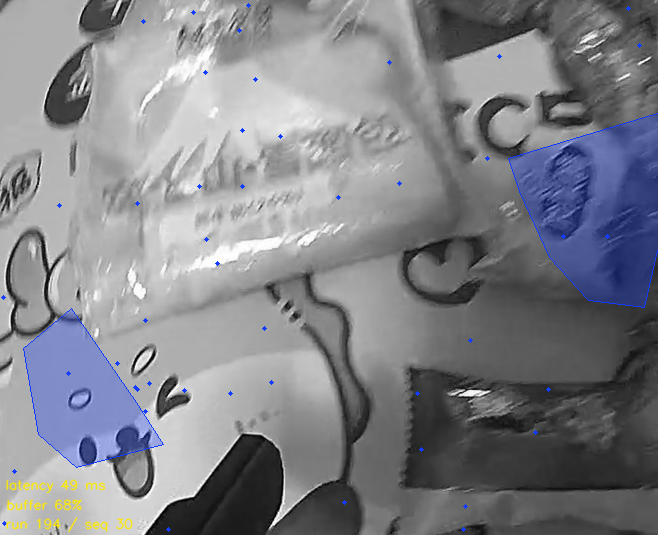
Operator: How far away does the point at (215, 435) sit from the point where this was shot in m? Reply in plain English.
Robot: From where the picture was taken, the point at (215, 435) is about 0.182 metres away.
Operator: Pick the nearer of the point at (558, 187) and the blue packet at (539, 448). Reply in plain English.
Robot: Comparing the point at (558, 187) with the blue packet at (539, 448), the nearer to the camera is the blue packet at (539, 448).
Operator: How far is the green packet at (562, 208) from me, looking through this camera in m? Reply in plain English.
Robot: Judging by eye, the green packet at (562, 208) is 0.171 metres from the camera.
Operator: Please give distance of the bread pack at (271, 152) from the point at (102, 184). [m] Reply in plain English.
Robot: The distance of the bread pack at (271, 152) from the point at (102, 184) is about 0.067 metres.
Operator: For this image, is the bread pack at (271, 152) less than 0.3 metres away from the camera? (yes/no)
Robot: Yes.
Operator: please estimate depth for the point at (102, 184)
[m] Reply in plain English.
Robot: The camera is separated from the point at (102, 184) by 0.201 metres.
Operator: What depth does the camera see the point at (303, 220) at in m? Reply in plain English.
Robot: The z-distance from the camera to the point at (303, 220) is 0.180 metres.
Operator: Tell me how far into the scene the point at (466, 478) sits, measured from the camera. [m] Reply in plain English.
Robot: The point at (466, 478) is at a depth of 0.143 metres.
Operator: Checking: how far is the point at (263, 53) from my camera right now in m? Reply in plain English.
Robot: The z-distance from the camera to the point at (263, 53) is 0.207 metres.
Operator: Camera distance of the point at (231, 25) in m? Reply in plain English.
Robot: The picture puts the point at (231, 25) at a depth of 0.206 metres.
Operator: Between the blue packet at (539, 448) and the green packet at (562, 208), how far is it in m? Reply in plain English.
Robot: From the green packet at (562, 208) to the blue packet at (539, 448) it is 0.078 metres.
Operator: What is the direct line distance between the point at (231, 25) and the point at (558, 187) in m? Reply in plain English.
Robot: A straight line from the point at (231, 25) to the point at (558, 187) would be 0.137 metres long.
